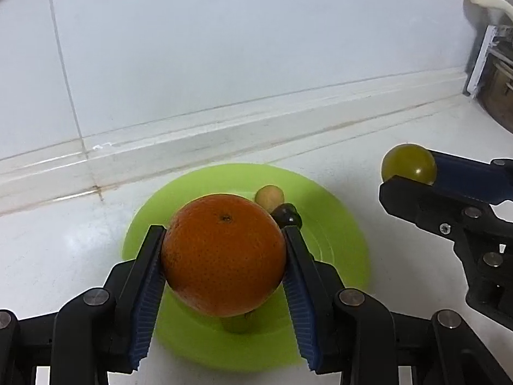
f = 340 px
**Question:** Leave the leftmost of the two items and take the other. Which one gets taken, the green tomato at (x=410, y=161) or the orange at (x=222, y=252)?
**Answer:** the green tomato

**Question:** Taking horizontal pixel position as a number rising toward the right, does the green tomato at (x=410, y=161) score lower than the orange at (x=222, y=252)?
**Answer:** no

